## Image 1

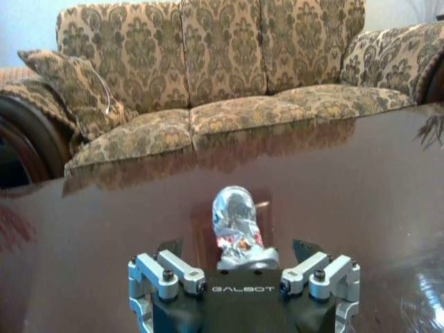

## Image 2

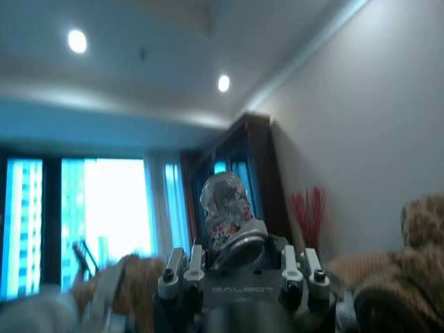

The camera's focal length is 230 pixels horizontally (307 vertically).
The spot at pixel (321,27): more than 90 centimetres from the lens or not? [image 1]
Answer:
Yes.
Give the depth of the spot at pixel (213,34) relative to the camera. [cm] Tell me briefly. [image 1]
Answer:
Somewhere near 141.0 centimetres.
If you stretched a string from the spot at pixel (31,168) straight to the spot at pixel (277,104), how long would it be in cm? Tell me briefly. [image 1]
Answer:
It comes to 106.6 centimetres.
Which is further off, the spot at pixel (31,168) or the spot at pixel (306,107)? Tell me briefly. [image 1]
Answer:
the spot at pixel (306,107)
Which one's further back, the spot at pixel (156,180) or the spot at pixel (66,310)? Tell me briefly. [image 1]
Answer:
Looks like the spot at pixel (156,180).
